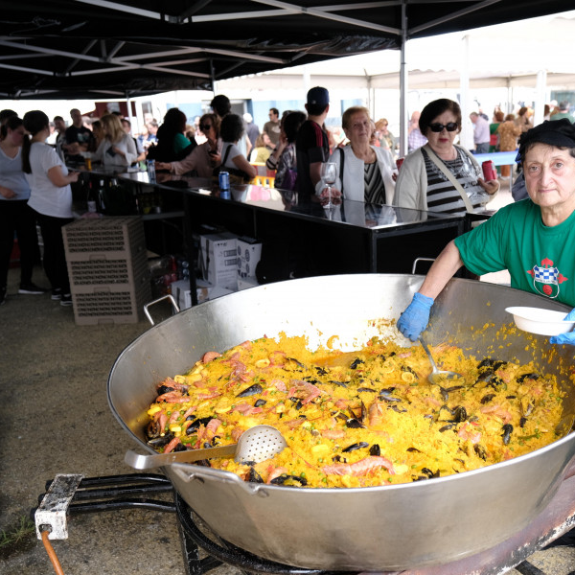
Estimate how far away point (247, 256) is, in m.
4.586
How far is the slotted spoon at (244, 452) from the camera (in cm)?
122.3
